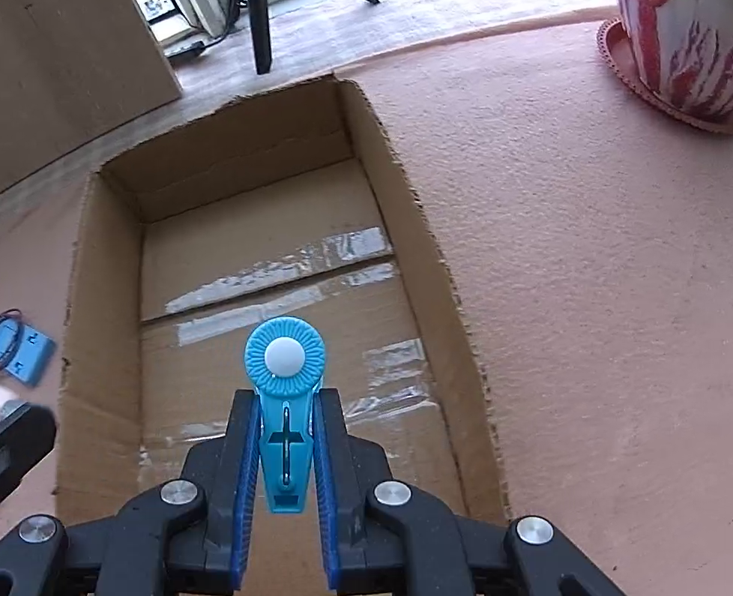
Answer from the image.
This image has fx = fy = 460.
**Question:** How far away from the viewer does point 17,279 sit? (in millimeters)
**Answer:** Point 17,279 sits about 294 millimeters away.

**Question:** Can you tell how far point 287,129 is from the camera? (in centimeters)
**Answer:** Around 25.7 centimeters.

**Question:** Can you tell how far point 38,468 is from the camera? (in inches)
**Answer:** Roughly 8.6 inches from the viewpoint.

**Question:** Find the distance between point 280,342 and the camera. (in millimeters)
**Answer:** Point 280,342 sits about 113 millimeters away.

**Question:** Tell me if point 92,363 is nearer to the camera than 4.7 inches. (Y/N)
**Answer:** N

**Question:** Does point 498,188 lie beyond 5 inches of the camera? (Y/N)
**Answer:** Y

